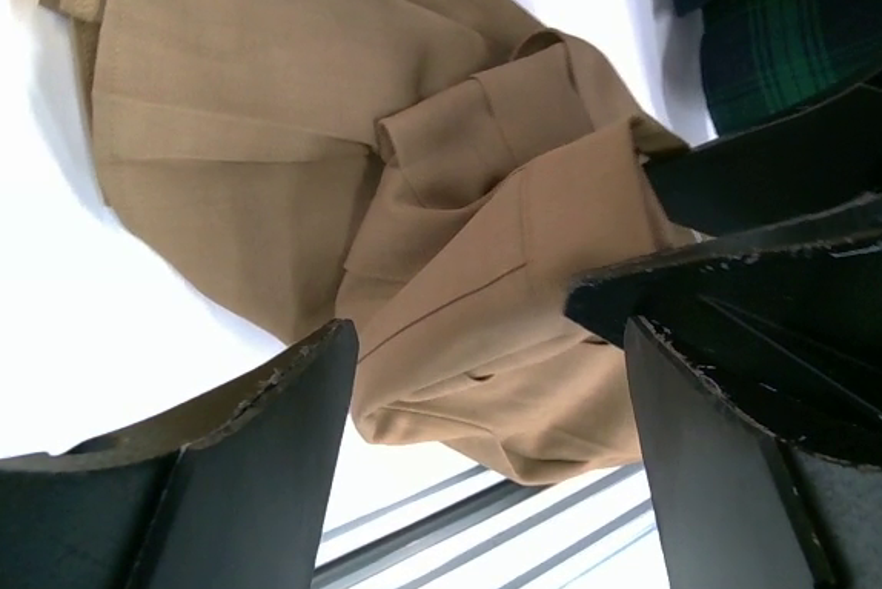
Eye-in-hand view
Query: Q: lateral offset of the plaid garment located at x=835, y=9 from the end effector's fingertips. Answer in a sentence.
Result: The left-right offset of the plaid garment located at x=835, y=9 with respect to the end effector is 21.2 cm to the right.
Query: Please estimate how far the plaid garment located at x=835, y=9 lies ahead of the gripper tips along its pointing axis. Answer in a sentence.
Result: Only counting the approach direction, the plaid garment located at x=835, y=9 is forward of the fingertip plane by 26.6 cm.
